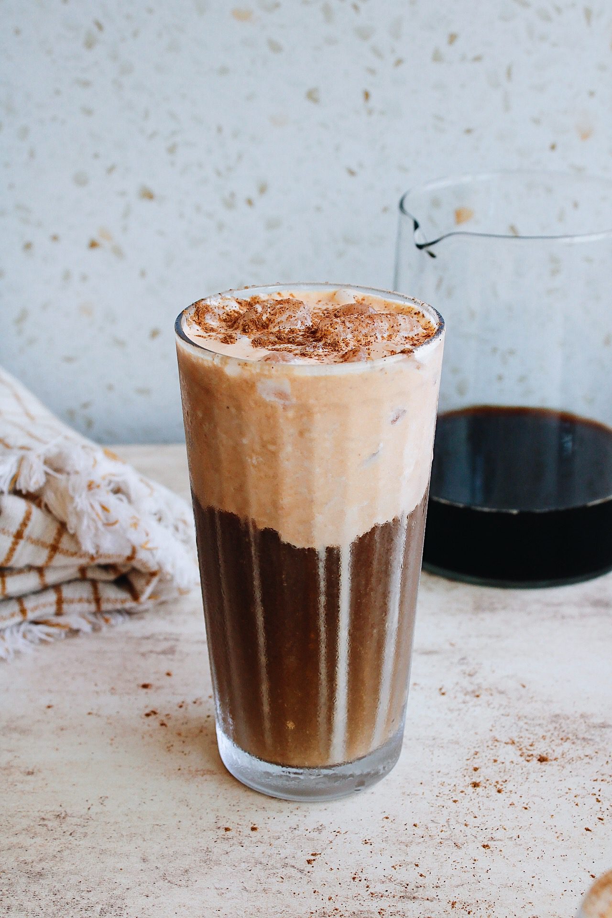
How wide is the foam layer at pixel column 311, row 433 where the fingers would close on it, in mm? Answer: around 79 mm
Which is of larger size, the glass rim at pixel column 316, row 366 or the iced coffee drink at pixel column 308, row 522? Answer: the iced coffee drink
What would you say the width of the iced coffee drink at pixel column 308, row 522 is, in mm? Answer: around 72 mm
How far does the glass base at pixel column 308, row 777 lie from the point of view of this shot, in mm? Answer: around 455 mm
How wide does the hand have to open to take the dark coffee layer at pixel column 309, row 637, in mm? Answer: around 71 mm
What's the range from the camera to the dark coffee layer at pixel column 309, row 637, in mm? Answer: around 437 mm
